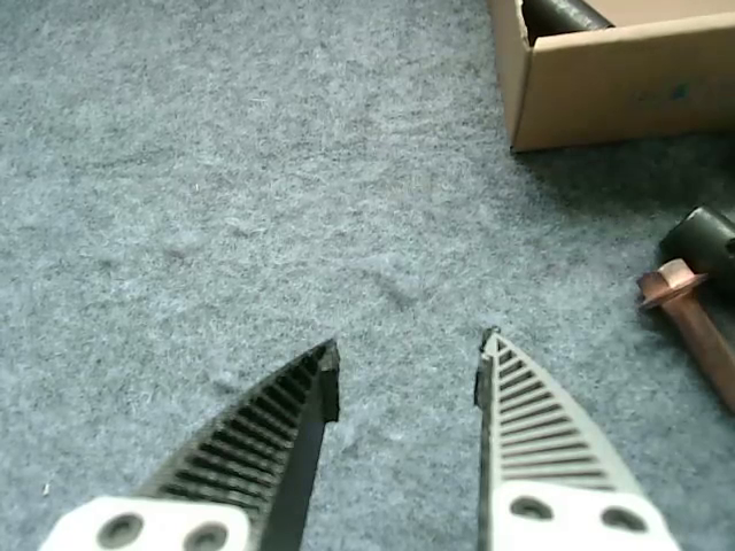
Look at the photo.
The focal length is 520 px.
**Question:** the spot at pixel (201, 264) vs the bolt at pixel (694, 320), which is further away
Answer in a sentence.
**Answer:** That's the spot at pixel (201, 264).

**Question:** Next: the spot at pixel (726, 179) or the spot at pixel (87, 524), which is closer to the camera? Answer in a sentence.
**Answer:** The spot at pixel (87, 524) is nearer the lens.

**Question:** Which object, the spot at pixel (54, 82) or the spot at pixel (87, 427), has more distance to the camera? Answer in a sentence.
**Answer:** The spot at pixel (54, 82) is the more distant one.

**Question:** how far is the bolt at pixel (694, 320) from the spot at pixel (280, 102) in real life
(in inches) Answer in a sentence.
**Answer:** The distance is about 6.4 in.

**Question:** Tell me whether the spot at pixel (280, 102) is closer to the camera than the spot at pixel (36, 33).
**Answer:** Yes.

